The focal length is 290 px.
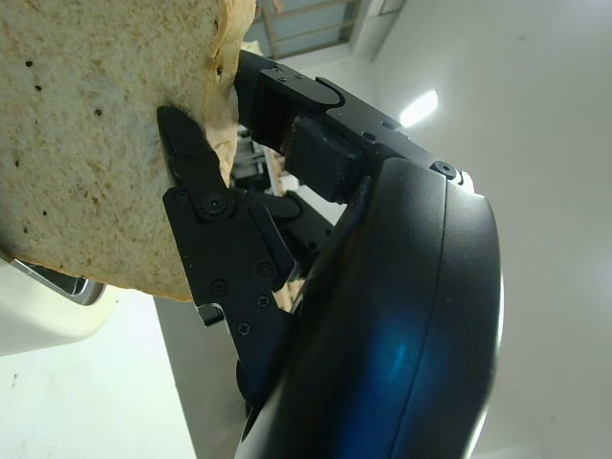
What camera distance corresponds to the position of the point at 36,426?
275mm

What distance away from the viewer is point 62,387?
31.4 cm

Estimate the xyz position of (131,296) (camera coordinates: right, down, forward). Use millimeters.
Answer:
(-260, 110, 449)

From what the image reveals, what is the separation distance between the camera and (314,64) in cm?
419.0

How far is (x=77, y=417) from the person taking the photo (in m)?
0.323

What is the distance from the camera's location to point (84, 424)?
1.079 ft

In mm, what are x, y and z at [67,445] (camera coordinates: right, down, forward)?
(-249, 237, 301)

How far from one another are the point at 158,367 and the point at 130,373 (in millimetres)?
64

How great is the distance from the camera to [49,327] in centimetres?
15.5

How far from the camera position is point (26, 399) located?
0.273 meters

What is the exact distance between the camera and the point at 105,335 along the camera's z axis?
15.26 inches

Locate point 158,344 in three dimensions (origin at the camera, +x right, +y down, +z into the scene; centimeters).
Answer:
(-23.8, 20.2, 49.1)

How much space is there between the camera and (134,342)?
1.437 ft
